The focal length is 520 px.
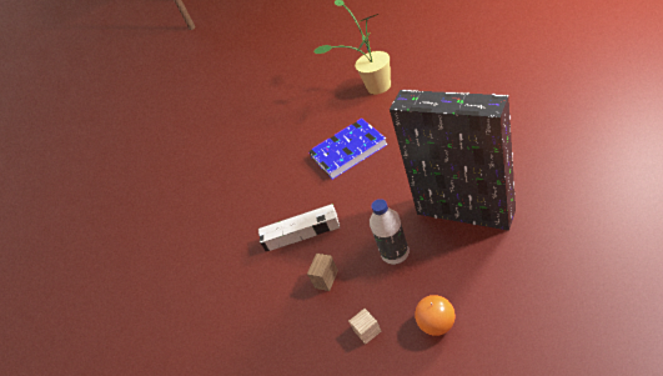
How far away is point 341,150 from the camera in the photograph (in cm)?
135.2

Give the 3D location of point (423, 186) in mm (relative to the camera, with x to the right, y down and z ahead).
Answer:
(190, -3, 1083)

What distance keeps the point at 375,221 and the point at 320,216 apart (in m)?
0.204

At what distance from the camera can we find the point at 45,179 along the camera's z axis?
1.713 meters

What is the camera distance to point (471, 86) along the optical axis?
1.413 m

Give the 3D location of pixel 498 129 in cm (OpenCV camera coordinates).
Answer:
(28.0, -9.9, 88.2)

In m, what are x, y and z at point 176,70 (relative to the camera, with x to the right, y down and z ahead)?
(-0.587, -0.445, 1.972)

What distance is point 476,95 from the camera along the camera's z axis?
3.000 ft

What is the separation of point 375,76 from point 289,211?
0.462 meters

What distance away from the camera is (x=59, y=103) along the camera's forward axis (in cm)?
207.3

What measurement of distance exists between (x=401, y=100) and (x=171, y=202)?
770mm

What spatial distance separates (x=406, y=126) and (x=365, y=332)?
0.388 metres

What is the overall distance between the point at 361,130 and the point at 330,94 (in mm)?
248

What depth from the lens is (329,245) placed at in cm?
117.9

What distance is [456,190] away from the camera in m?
1.048

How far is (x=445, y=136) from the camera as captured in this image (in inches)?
37.37

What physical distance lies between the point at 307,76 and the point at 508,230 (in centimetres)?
87.0

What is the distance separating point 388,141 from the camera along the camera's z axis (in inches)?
53.45
